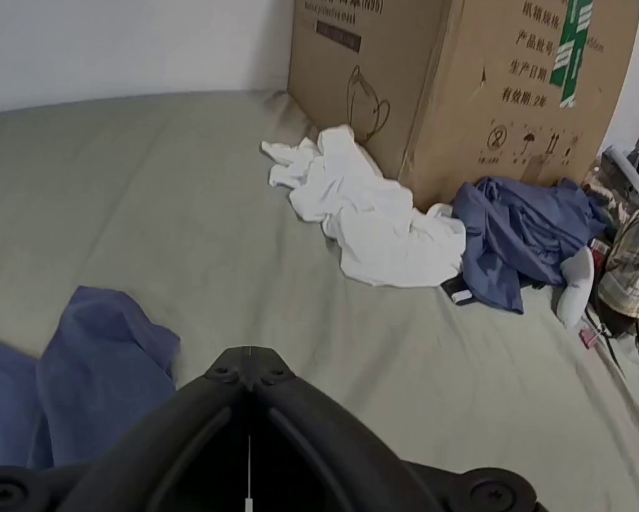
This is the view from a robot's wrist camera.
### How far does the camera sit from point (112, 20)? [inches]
24.4 in

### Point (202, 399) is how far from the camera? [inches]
3.2 in

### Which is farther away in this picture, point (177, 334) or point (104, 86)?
point (104, 86)

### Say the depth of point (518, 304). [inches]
16.2 in

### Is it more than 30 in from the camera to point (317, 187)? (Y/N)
N

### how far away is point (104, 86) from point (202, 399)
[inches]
37.5 in

